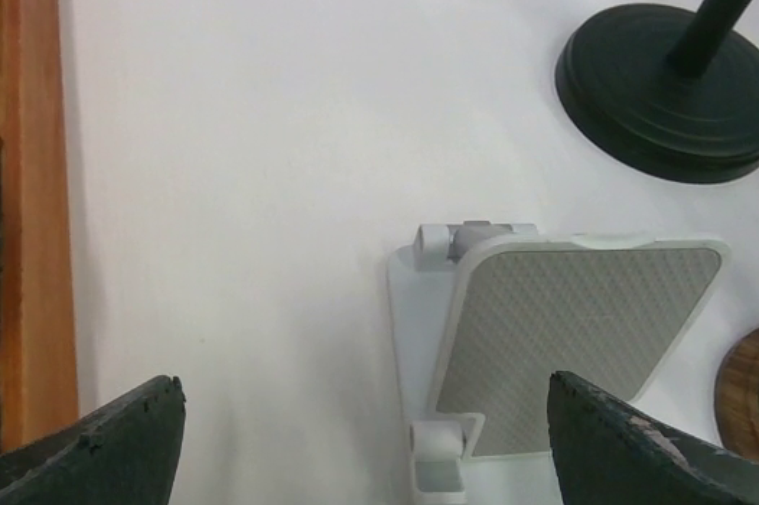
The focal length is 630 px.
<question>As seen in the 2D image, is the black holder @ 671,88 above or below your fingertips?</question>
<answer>above</answer>
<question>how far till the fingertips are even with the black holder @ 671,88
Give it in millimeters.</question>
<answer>186 mm</answer>
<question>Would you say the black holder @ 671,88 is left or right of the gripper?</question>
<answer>right</answer>
